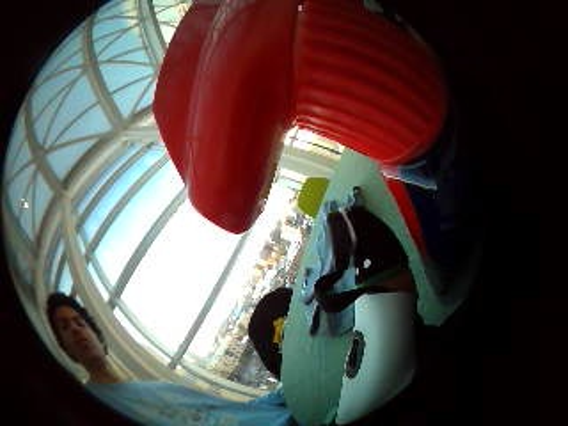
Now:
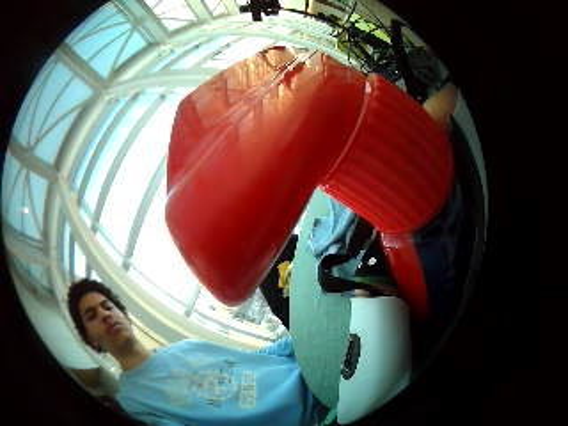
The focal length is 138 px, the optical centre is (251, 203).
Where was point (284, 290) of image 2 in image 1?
[279, 345]
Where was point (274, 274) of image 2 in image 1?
[269, 329]
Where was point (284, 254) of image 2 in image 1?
[280, 310]
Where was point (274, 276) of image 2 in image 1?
[269, 330]
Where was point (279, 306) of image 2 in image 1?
[274, 362]
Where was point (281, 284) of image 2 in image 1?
[276, 340]
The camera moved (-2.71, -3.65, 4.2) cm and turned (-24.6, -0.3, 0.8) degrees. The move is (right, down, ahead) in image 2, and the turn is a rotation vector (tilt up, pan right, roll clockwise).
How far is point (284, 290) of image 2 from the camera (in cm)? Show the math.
In image 1: (279, 345)
Lens distortion: too large to triangulate
Depth ≈ 67.8 cm
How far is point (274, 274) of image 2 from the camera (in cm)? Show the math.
In image 1: (269, 329)
Lens distortion: too large to triangulate
Depth ≈ 79.5 cm
